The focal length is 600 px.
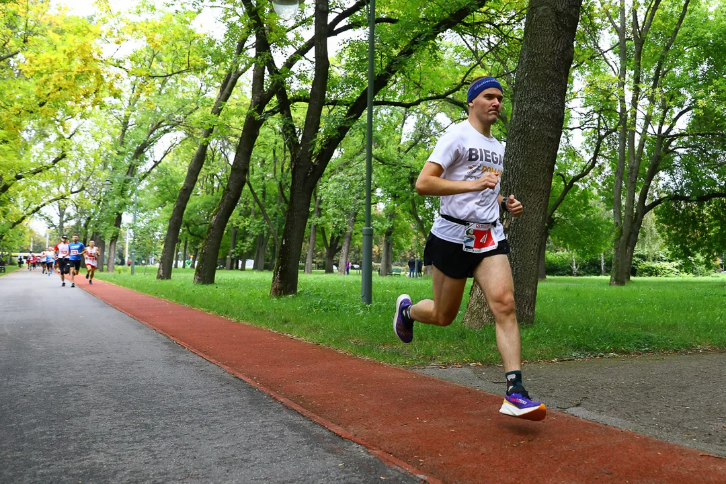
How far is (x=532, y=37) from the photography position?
26.9 ft

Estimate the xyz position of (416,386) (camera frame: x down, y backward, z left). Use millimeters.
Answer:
(1232, -5160, -456)

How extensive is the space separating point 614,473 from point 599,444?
50cm

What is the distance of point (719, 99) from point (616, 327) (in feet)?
59.5

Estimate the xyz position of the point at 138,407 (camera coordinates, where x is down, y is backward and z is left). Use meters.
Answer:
(1.24, -4.55, 1.69)

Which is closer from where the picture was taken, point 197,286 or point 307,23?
point 307,23

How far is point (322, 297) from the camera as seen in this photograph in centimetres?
1434

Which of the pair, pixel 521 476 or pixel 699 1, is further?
pixel 699 1

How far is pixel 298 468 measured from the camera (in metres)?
3.14

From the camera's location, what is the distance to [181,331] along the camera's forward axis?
30.5 feet

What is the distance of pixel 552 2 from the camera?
26.5 feet

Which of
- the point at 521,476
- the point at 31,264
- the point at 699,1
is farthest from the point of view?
the point at 31,264

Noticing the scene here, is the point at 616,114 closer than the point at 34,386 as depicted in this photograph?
No

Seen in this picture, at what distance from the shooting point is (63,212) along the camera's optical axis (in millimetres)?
59844

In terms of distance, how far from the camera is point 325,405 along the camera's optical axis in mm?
4539

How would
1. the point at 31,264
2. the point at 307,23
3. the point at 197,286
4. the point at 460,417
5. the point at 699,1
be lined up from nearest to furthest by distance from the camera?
the point at 460,417 → the point at 307,23 → the point at 197,286 → the point at 699,1 → the point at 31,264

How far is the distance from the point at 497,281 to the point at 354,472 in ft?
5.20

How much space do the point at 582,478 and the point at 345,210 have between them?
38.0m

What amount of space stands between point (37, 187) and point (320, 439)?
28.3 m

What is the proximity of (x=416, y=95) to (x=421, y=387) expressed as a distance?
15.9 m

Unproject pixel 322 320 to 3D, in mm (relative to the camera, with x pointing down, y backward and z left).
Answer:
(1250, -9641, 649)

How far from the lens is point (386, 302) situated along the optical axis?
42.8 feet

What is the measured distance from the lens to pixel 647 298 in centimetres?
1645
